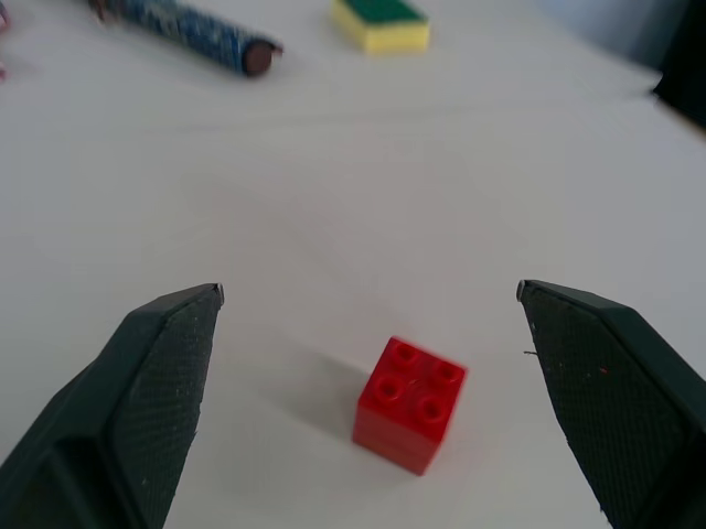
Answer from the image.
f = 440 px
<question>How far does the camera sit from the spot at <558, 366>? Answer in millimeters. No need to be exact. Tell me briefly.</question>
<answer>About 87 mm from the camera.</answer>
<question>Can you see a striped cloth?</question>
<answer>no</answer>
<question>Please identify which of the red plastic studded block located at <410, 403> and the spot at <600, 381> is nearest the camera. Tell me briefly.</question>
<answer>Going with the spot at <600, 381>.</answer>
